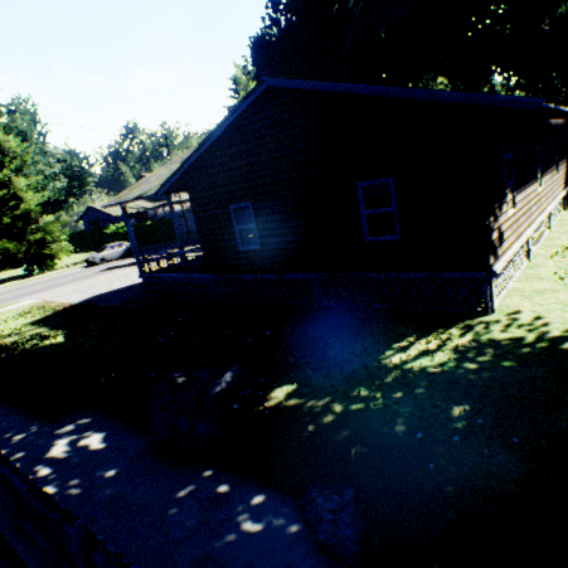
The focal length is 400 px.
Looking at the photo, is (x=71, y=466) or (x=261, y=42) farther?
(x=261, y=42)

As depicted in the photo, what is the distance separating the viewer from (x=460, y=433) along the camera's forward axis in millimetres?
5690

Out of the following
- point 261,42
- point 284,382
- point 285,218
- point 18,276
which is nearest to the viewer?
point 284,382

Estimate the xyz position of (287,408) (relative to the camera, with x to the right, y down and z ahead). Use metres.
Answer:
(0.08, 2.24, 7.26)

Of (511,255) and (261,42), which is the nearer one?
(511,255)

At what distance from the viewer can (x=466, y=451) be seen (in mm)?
5333

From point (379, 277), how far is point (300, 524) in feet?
22.4

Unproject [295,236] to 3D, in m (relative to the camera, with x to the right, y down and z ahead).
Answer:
(0.38, -1.49, 12.50)

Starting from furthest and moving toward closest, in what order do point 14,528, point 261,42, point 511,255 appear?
point 261,42 > point 511,255 > point 14,528

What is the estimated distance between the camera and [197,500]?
271 inches

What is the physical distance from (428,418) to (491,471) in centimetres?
126

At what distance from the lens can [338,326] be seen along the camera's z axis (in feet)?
34.9

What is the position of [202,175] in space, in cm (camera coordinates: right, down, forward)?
(-288, -385, 1435)

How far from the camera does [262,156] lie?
12379mm

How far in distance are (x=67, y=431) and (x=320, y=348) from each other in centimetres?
662

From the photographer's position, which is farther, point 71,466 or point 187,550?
point 71,466

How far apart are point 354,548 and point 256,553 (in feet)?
4.75

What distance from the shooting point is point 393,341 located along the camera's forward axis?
359 inches

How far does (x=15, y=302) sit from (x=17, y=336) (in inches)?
397

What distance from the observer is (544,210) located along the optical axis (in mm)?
15349

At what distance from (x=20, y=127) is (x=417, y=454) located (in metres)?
66.3

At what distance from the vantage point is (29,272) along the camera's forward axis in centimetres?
4074

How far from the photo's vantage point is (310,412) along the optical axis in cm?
699
